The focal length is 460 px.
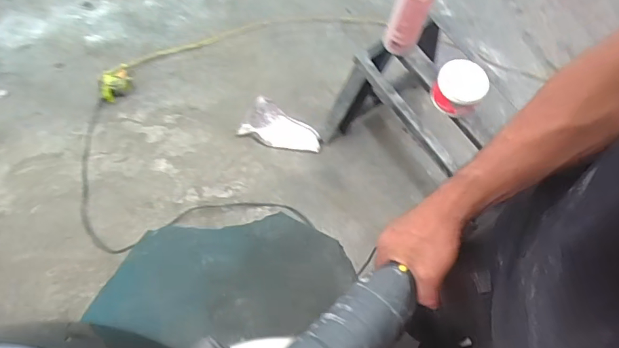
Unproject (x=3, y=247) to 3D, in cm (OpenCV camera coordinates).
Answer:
(-73.4, 17.6, 110.5)

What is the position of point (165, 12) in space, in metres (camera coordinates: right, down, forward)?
(-0.435, -0.486, 1.391)

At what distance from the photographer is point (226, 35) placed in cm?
141.8

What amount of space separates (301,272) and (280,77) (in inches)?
33.01

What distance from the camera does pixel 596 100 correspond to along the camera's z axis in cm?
37.9

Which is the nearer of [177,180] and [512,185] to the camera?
[512,185]

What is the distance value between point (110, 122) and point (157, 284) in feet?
2.398

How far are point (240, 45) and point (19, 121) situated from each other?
0.642m

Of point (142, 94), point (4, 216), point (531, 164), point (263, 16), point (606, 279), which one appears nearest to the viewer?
point (606, 279)

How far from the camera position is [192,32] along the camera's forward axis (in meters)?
1.386

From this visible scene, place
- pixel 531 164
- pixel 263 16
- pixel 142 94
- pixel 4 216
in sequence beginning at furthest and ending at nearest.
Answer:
pixel 263 16 > pixel 142 94 > pixel 4 216 > pixel 531 164

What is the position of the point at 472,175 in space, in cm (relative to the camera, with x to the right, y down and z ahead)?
(16.3, 0.2, 46.2)

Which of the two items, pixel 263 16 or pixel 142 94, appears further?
pixel 263 16

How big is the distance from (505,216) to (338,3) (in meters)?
1.187

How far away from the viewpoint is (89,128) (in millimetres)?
1253

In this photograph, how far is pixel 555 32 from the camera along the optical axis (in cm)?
154.0

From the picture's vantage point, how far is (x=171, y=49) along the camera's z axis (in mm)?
1375

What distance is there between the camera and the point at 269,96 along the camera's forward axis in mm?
1390

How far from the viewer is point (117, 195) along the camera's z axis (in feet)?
3.995

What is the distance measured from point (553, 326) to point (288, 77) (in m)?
1.188

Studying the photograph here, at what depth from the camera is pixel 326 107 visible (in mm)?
1411

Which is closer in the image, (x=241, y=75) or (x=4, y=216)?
(x=4, y=216)

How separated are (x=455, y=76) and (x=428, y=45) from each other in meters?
0.206
